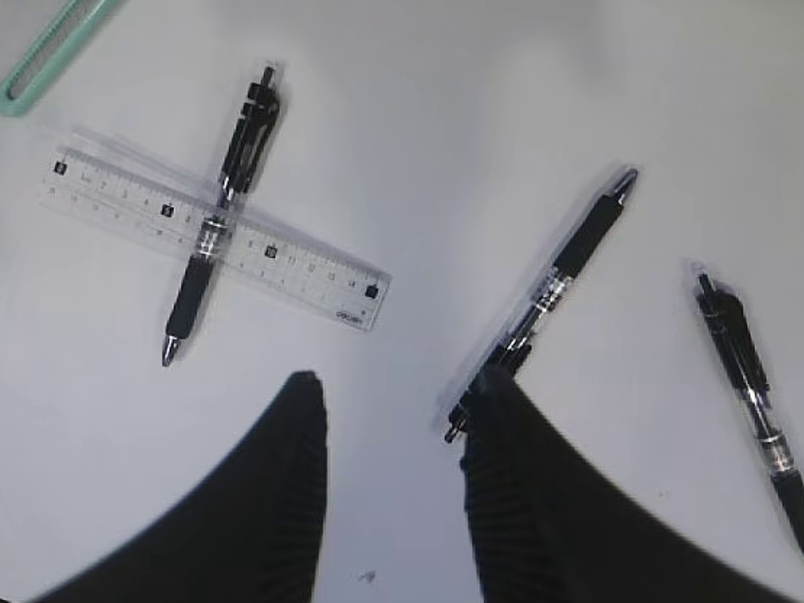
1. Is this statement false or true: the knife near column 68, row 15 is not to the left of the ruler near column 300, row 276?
False
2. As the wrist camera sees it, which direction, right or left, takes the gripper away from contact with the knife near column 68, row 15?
Right
